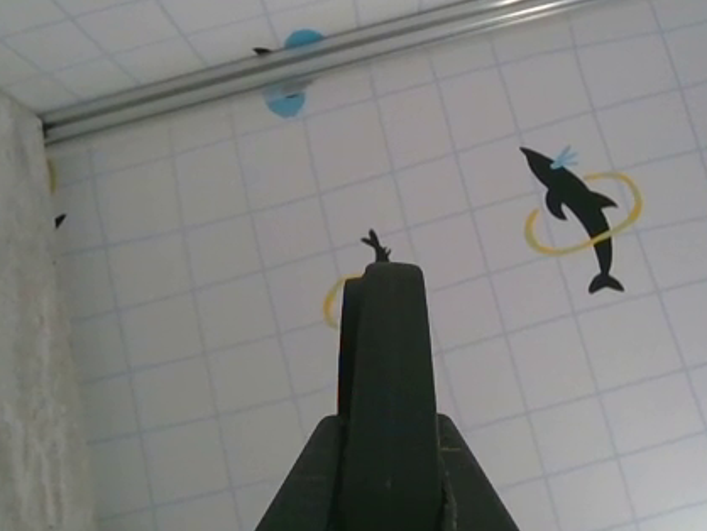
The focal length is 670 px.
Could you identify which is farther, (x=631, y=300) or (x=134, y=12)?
(x=631, y=300)

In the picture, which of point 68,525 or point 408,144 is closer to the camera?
point 68,525

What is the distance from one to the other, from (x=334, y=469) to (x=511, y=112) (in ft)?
2.383

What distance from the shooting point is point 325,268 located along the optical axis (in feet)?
2.453

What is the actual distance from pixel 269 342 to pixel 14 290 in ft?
0.855

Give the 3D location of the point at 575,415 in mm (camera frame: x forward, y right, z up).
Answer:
(703, 235, -158)

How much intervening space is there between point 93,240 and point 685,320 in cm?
66.9

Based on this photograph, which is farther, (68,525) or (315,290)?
(315,290)

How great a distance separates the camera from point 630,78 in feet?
2.436

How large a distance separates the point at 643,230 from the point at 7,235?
648 millimetres

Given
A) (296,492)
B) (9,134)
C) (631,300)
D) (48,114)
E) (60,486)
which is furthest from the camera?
(48,114)

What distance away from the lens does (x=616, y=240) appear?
2.367 ft

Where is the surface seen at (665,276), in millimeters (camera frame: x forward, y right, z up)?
(712, 341, -12)

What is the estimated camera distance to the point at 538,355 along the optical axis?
28.11 inches

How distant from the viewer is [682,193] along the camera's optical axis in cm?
72.1

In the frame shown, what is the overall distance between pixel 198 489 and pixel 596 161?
1.857 feet

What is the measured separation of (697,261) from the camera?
2.331 feet

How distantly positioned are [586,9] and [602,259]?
298mm

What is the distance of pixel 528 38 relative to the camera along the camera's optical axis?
0.760 m

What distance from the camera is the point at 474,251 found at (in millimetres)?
735

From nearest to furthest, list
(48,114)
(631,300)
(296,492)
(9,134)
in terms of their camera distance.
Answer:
(296,492)
(9,134)
(631,300)
(48,114)

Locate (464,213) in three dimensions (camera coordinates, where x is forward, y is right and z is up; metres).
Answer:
(0.741, 0.125, 0.058)

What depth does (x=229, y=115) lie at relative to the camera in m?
0.782
